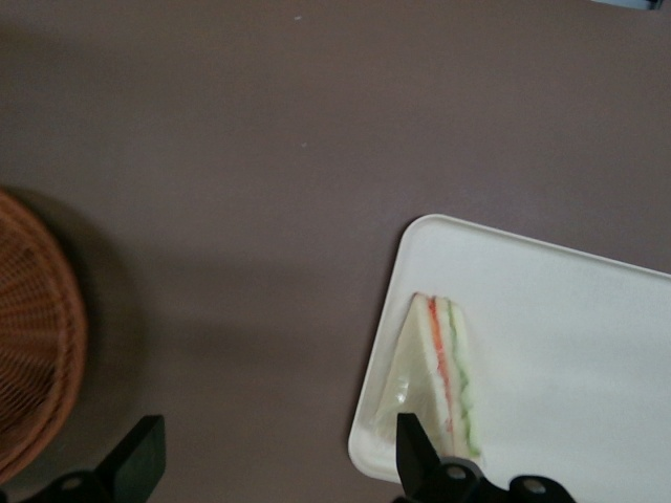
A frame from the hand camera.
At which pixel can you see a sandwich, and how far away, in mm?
x=440, y=377, 359 millimetres
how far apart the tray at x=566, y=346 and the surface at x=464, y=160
213 millimetres
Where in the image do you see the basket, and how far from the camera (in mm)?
x=37, y=335, 374 millimetres
